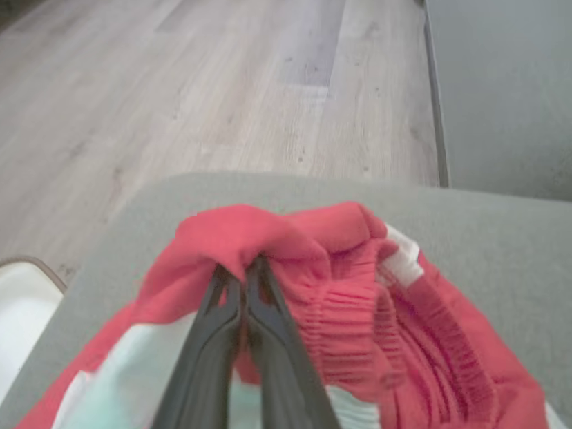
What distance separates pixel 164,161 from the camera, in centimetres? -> 96.2 centimetres
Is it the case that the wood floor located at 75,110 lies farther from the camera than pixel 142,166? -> Yes
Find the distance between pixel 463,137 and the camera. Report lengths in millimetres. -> 731 millimetres
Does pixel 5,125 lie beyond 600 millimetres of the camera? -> Yes
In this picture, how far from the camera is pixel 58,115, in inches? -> 45.1 inches
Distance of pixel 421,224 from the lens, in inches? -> 11.6 inches
